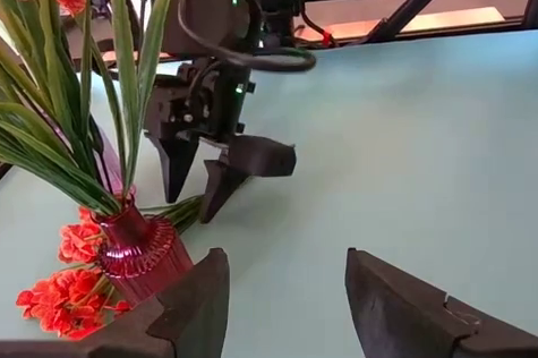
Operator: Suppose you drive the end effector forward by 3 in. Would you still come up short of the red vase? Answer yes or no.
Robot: Yes
